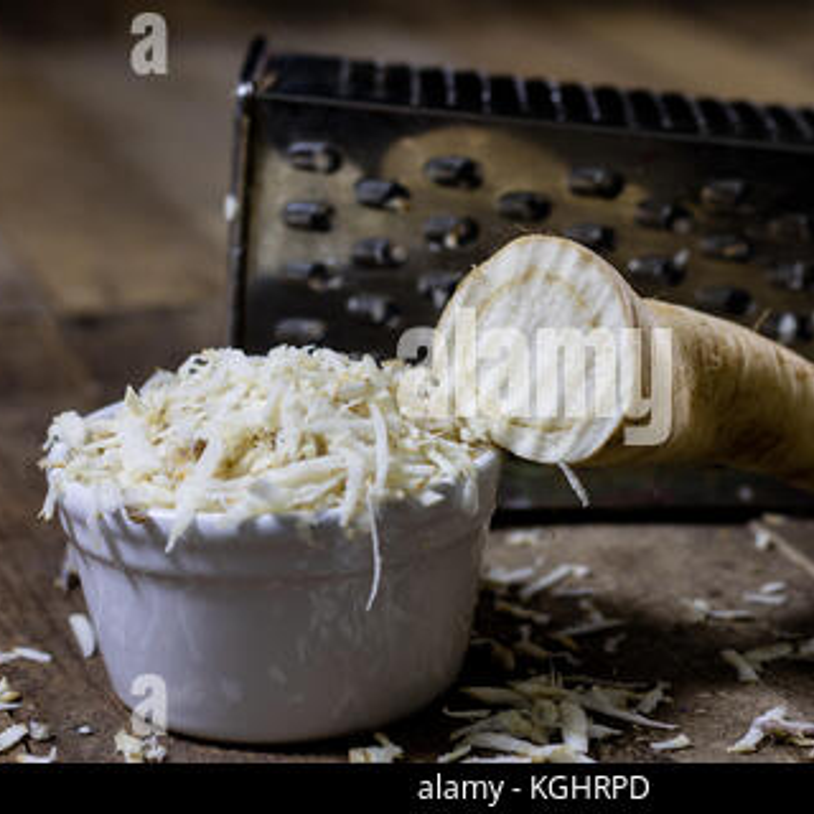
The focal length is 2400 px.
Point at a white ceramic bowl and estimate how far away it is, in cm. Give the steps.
Pixel: (283, 614)
Edge pixels: (95, 619), (471, 609)
Size in pixels = sqrt((471 - 95)^2 + (619 - 609)^2) = 376 px
Physical size: about 7.4 cm
Depth = focal length * physical size / size in pixels = 2400 * 7.4 / 376 = 47.2 cm
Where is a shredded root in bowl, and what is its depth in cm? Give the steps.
Pixel: (260, 438)
Edge pixels: (47, 448), (474, 438)
Size in pixels = sqrt((474 - 47)^2 + (448 - 438)^2) = 427 px
Physical size: about 8.4 cm
Depth = focal length * physical size / size in pixels = 2400 * 8.4 / 427 = 47.2 cm
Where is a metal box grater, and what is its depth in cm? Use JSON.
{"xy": [642, 202], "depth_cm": 58.8}
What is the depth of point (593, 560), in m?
0.576
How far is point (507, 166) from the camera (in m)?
0.582
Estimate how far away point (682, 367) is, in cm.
49.2
